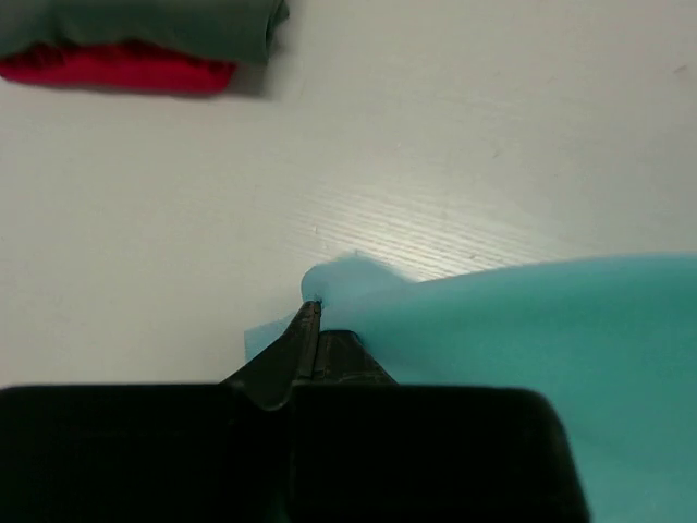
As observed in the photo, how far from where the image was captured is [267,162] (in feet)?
1.01

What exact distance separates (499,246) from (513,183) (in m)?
0.04

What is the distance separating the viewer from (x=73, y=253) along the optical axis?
1.020ft

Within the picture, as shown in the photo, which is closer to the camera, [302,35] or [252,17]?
[252,17]

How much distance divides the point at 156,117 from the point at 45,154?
0.297ft

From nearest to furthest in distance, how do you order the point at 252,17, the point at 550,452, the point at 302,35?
the point at 550,452 < the point at 252,17 < the point at 302,35

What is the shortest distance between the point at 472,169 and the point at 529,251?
0.223 ft

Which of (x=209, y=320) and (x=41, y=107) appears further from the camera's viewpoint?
(x=41, y=107)

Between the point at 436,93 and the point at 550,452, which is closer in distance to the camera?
the point at 550,452

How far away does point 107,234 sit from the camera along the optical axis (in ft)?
1.02

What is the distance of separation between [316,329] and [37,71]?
33.3 cm

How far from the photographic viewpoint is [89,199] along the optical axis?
0.31m

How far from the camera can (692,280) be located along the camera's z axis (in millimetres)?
265

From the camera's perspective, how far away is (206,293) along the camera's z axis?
0.984ft

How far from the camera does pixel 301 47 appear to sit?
315mm

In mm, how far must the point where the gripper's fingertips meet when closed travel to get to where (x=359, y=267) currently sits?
146

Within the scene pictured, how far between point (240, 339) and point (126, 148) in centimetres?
16.6

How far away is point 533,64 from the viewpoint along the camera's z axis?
300mm

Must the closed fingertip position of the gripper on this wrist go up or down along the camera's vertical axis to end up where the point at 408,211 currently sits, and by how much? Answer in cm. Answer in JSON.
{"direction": "up", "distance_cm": 5.4}

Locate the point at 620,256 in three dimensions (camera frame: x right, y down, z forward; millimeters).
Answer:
(185, -6, 280)

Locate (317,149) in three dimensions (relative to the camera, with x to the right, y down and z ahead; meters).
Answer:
(-0.016, -0.083, 0.305)

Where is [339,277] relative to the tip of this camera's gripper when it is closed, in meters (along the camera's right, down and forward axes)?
(0.005, -0.009, 0.145)

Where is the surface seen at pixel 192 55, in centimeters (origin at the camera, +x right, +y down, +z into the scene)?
(-9.7, -13.8, 27.8)

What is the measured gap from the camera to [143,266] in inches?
12.04

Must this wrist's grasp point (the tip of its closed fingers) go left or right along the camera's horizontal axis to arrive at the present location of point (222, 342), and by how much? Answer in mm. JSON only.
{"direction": "left", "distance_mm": 76}

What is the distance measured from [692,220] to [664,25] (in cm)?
13.9

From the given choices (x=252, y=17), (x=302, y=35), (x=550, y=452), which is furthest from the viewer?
(x=302, y=35)
